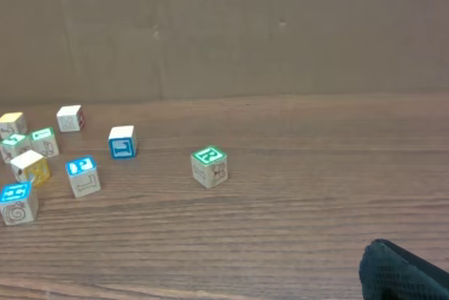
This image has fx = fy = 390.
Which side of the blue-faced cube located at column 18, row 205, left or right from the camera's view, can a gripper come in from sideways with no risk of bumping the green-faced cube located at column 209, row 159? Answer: left
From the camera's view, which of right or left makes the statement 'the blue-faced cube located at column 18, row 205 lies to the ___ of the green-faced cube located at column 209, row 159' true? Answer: left
